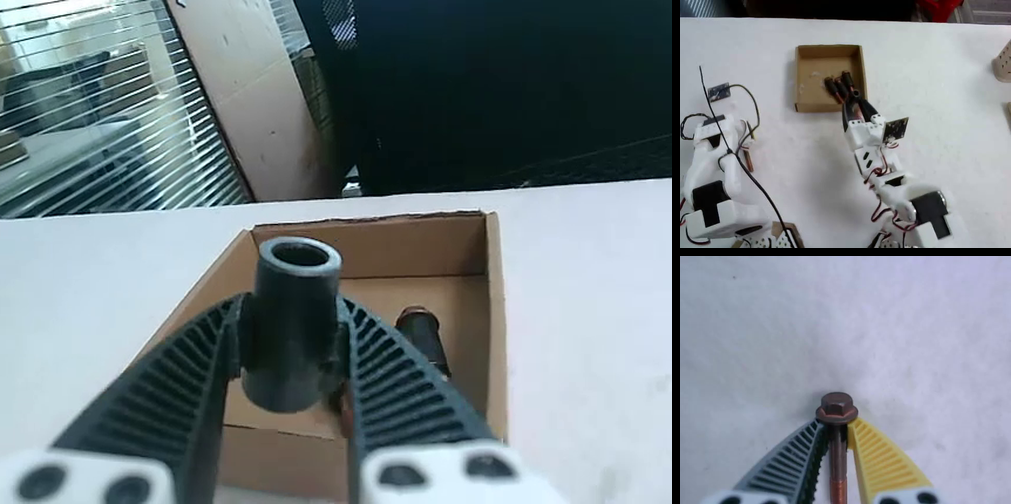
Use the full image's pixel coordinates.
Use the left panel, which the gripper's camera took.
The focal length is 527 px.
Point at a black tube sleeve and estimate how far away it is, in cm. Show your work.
Pixel: (294, 353)
Edge pixels: (283, 412), (302, 237)
Size in the image = sqrt((302 - 283)**2 + (412 - 237)**2) = 176 px
Real size ~ 4.2 cm
Distance from the camera = focal length * real size / size in the image = 527 * 4.2 / 176 = 12.6 cm
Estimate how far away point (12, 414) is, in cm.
30.7
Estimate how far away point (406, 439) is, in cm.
8.4
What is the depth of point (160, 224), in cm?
53.1
